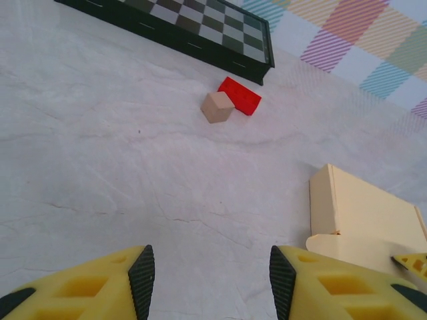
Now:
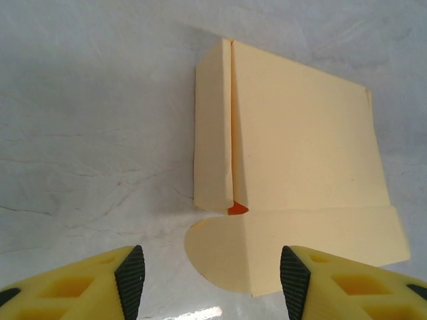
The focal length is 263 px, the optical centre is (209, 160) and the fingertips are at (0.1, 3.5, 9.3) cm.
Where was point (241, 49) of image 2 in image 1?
[336, 169]
